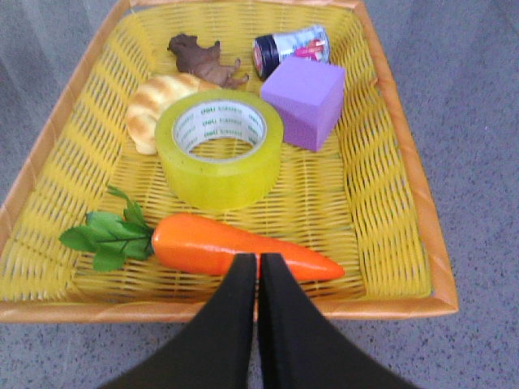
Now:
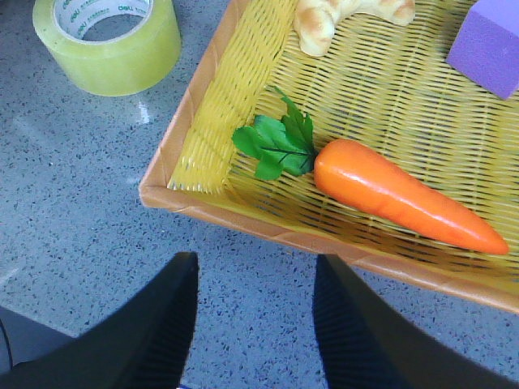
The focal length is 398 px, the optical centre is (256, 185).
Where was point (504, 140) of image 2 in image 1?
[324, 183]
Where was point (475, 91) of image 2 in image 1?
[293, 151]
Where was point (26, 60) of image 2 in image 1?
out of view
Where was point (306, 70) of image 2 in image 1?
[145, 167]
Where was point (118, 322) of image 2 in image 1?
on the gripper
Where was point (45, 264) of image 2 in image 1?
out of view
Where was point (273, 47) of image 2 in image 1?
[108, 154]
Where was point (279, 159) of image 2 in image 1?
[119, 248]
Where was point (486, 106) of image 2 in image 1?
[304, 160]
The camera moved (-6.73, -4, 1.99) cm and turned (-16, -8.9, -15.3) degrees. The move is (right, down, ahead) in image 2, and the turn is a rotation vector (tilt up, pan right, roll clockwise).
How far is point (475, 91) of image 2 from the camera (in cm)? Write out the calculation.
Same point in image 1: (293, 151)
Lens distortion: small
Without the rotation = (293, 151) rotated by (16, 8.9, 15.3) degrees = (385, 53)
Disparity in x = 385 - 475 = -90 px
Pixels from centre = 385 - 256 = 129 px
Depth = (focal length × move right - pixels from centre × move ahead) / disparity = (398 × (-6.73) - 129 × 1.99) / (-90) = (-2678.54 - 256.71) / (-90) = -2935.25 / (-90) = 32.6 cm
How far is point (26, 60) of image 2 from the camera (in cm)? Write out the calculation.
Same point in image 1: out of view, so can't triangulate
Estimated depth ≈ 35.7 cm
